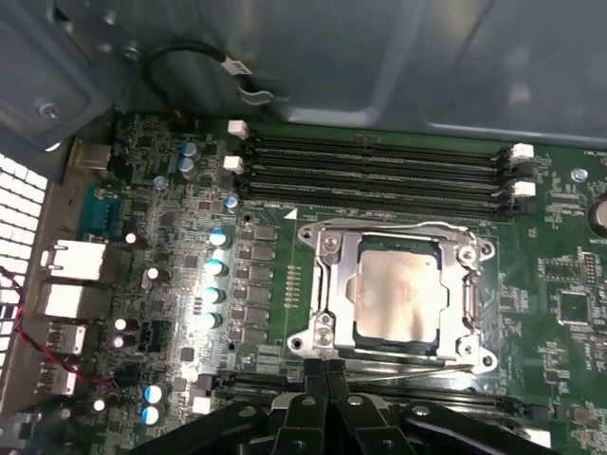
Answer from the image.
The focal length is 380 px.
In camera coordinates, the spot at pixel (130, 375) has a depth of 0.176 m.
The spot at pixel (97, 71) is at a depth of 0.150 m.
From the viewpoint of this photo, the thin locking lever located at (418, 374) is 0.181 m away.
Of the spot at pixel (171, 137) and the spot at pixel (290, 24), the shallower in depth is the spot at pixel (290, 24).
